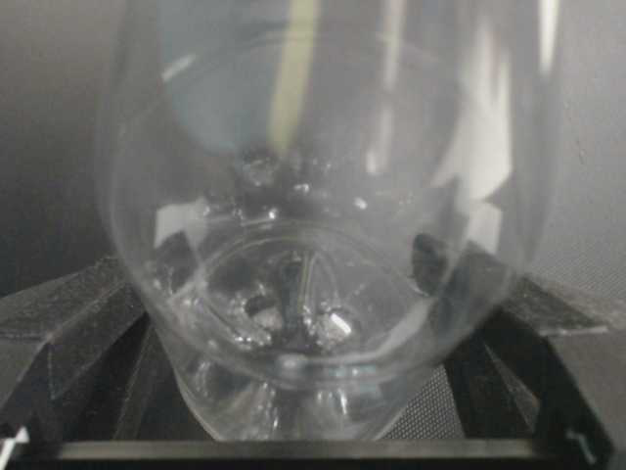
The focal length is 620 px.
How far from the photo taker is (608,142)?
27.8 cm

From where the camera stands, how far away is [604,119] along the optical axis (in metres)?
0.286

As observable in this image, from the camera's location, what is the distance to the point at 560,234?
254 mm

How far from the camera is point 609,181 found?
266 millimetres

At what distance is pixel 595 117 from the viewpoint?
288 millimetres
